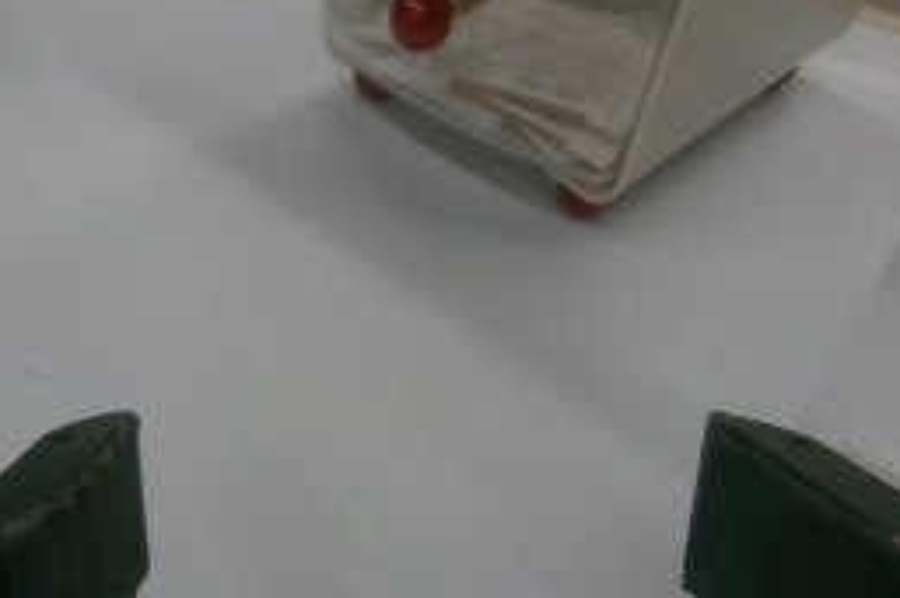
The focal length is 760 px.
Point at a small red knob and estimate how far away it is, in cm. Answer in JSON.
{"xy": [411, 19], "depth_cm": 20.2}
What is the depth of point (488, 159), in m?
0.258
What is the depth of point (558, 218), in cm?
23.8
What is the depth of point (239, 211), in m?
0.238
